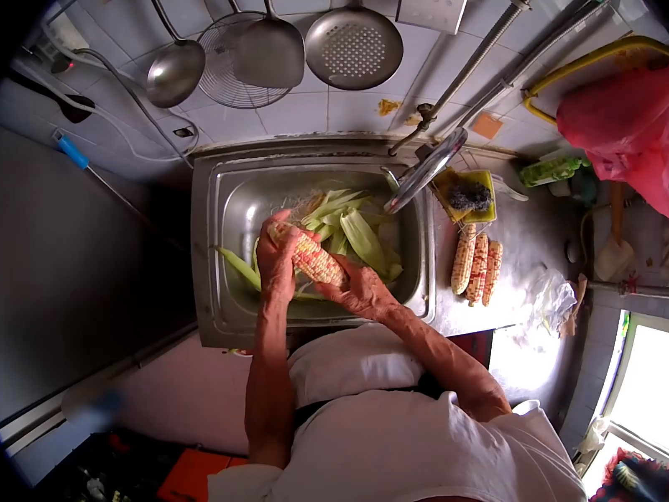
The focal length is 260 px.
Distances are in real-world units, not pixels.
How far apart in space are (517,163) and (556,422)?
1.180 m

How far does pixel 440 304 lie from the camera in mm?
648

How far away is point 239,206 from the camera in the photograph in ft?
2.350

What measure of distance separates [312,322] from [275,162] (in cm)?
42.6

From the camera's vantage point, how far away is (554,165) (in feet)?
1.635

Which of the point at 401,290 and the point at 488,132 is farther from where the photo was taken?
the point at 401,290

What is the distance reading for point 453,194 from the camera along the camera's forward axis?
46.7cm

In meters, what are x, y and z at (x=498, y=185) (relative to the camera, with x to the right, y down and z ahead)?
(0.479, -0.201, 0.628)

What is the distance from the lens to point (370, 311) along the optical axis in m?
0.406

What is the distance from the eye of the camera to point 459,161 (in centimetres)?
51.5

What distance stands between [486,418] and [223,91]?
0.656 meters

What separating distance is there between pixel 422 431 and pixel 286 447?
200 mm

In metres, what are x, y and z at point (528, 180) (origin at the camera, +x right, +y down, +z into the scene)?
(0.620, -0.239, 0.636)

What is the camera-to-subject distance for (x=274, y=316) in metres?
0.401

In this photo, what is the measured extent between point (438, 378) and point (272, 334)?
29.1cm

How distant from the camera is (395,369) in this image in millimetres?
382

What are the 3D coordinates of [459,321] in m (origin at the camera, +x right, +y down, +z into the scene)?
(0.349, 0.197, 0.644)

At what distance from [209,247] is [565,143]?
3.319 ft

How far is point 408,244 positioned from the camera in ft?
2.398
